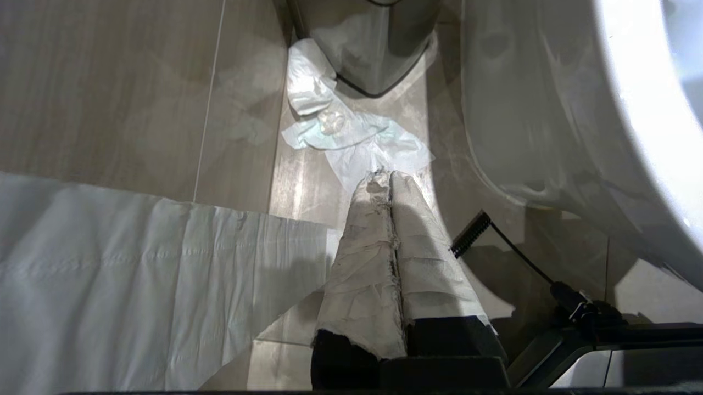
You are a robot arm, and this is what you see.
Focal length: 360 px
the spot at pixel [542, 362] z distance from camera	0.405 meters.
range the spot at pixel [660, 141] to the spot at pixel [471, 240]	0.430 meters.
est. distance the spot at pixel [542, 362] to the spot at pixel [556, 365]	0.022 meters.
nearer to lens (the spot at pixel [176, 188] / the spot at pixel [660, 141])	The spot at pixel [660, 141].
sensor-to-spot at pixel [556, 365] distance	0.384 meters.
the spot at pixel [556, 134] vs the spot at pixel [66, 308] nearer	The spot at pixel [66, 308].
